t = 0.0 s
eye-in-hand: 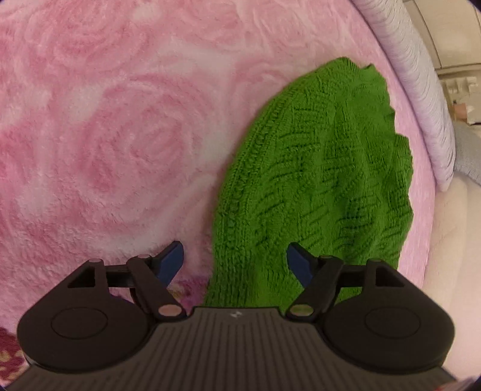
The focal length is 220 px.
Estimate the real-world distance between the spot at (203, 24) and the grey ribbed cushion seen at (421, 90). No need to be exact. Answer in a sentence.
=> The real-world distance between the spot at (203, 24) and the grey ribbed cushion seen at (421, 90) is approximately 72 centimeters.
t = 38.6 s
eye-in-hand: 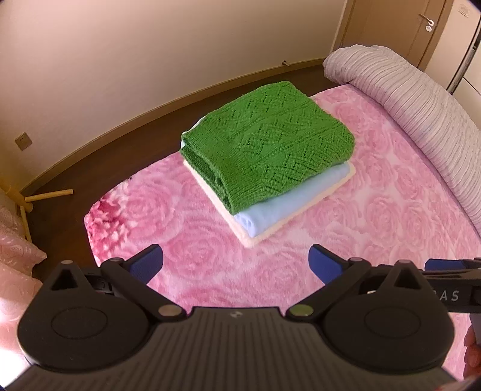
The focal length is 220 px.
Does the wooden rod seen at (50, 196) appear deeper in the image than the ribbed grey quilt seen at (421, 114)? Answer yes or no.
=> Yes
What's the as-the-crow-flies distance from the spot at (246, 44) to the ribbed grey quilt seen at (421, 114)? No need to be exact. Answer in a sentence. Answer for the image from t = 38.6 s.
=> The Euclidean distance from the spot at (246, 44) to the ribbed grey quilt seen at (421, 114) measures 111 centimeters.
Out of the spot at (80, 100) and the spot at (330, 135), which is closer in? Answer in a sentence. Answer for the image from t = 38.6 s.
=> Of the spot at (80, 100) and the spot at (330, 135), the one in front from the camera's view is the spot at (330, 135).
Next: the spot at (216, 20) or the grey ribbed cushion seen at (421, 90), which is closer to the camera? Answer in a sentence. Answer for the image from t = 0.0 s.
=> Of the spot at (216, 20) and the grey ribbed cushion seen at (421, 90), the lower depth value goes to the spot at (216, 20).
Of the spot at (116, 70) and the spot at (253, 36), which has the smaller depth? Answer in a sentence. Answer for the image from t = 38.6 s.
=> Checking the spot at (116, 70) against the spot at (253, 36), the one with less depth is the spot at (116, 70).
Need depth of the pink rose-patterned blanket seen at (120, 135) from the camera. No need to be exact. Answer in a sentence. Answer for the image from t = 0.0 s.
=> The z-distance from the camera to the pink rose-patterned blanket seen at (120, 135) is 12 centimeters.
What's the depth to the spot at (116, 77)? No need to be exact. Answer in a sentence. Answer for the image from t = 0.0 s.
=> The range from the camera to the spot at (116, 77) is 11 centimeters.
